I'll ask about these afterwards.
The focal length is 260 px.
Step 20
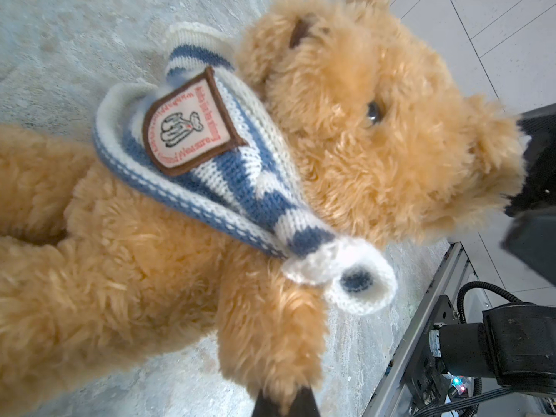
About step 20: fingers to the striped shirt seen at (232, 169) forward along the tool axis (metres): 0.024
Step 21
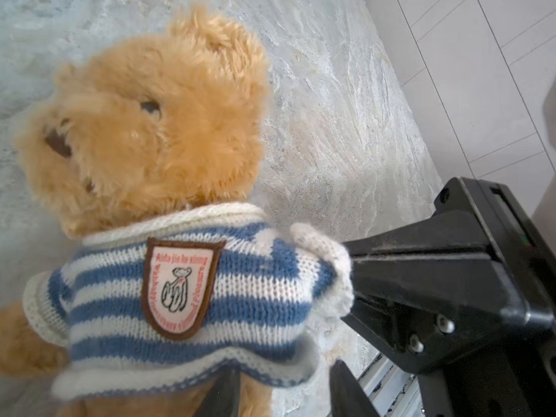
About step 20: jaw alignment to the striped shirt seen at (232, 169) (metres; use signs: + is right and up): (-0.016, 0.065)
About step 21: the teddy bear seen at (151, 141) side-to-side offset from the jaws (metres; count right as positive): -0.056
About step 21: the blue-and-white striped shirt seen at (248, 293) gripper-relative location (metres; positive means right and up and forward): (-0.012, 0.027, 0.011)
